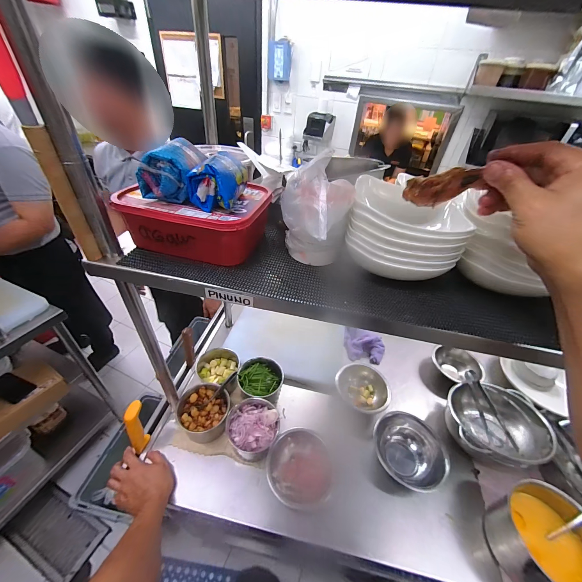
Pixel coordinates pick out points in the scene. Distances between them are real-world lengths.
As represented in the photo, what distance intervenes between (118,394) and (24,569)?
2.290 ft

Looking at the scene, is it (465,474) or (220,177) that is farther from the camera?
(465,474)

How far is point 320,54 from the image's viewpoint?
74.09 inches

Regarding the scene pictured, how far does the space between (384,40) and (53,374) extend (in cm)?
269.1

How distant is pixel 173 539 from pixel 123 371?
3.937ft

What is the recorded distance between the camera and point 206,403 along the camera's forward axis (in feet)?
2.18

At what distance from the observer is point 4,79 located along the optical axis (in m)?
0.24

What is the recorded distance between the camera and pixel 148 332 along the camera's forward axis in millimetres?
481

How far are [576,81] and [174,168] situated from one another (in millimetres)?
2076

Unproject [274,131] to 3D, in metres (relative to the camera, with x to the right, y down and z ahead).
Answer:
(-0.158, -1.485, 2.392)

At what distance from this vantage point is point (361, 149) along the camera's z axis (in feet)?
7.44

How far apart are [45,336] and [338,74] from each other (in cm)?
277.5

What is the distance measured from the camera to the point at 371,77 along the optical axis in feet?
6.11

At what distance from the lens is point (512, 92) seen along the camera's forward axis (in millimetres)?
1433

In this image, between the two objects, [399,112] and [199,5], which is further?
[399,112]

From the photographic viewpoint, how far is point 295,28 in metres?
1.86

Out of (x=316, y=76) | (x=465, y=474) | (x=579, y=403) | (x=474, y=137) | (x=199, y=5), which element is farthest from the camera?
(x=316, y=76)

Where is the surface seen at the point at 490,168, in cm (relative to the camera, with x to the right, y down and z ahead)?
(20.2, -12.5, 26.1)

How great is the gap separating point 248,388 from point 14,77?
0.68 metres

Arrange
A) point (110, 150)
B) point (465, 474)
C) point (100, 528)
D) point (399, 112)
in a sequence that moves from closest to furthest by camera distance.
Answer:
1. point (465, 474)
2. point (110, 150)
3. point (100, 528)
4. point (399, 112)

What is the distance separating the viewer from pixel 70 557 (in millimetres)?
1095

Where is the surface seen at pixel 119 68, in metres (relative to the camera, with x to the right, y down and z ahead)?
(-0.545, -0.706, 0.815)

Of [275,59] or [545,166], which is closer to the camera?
[545,166]
